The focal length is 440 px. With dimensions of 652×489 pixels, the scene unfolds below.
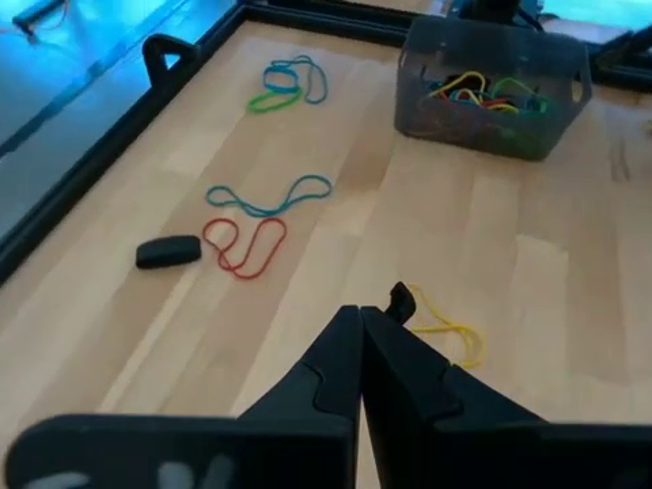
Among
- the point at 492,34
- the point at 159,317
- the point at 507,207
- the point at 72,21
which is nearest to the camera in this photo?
the point at 159,317

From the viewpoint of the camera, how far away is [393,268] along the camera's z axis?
40.4cm

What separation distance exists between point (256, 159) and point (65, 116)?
1.852 metres

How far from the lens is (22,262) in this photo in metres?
0.389

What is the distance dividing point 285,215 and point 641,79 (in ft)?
1.661

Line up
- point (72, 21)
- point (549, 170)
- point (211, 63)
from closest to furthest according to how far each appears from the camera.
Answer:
point (549, 170) → point (211, 63) → point (72, 21)

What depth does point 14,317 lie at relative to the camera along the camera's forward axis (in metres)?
0.355

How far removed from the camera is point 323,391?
6.4cm

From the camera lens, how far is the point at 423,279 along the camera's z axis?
1.307 feet

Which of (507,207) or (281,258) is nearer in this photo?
(281,258)

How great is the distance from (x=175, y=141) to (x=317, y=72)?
221 mm

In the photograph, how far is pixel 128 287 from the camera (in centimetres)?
37.9

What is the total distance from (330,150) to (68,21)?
2702 millimetres

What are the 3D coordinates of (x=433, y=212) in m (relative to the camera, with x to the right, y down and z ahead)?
(0.108, -0.032, 0.450)

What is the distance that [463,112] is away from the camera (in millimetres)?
476

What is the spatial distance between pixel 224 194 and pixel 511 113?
30.9 cm

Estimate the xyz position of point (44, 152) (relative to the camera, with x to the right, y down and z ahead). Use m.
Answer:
(-1.168, -0.380, 1.755)

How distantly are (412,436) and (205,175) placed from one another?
1.445ft

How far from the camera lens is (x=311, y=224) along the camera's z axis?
17.03 inches

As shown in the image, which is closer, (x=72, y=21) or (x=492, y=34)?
(x=492, y=34)

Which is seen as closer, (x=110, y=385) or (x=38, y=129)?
(x=110, y=385)

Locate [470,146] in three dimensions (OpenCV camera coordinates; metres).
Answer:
(0.163, -0.111, 0.507)

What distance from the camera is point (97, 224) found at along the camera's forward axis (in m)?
0.420
